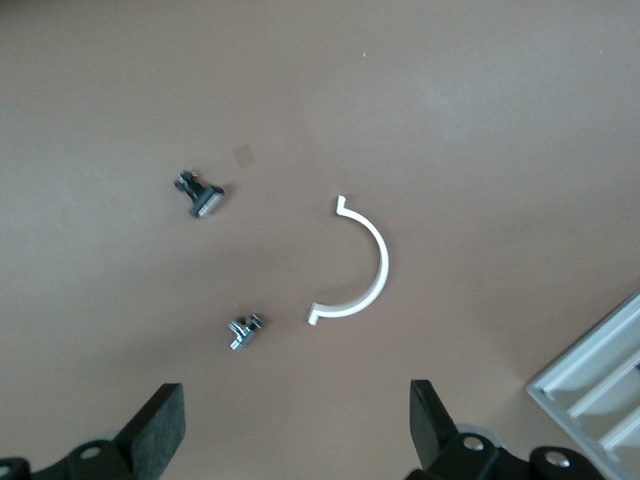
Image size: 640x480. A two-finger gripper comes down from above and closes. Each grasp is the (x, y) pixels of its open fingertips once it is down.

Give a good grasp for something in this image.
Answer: [[370, 271], [391, 276]]

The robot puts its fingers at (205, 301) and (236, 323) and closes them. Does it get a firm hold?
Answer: No

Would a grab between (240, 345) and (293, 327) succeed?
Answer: No

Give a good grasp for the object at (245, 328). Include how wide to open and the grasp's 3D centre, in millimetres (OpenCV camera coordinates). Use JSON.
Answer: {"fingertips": [[227, 317], [256, 340]], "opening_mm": 57, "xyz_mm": [-124, 128, 589]}

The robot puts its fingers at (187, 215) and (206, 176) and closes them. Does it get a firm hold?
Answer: Yes

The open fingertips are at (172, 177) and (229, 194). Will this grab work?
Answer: Yes

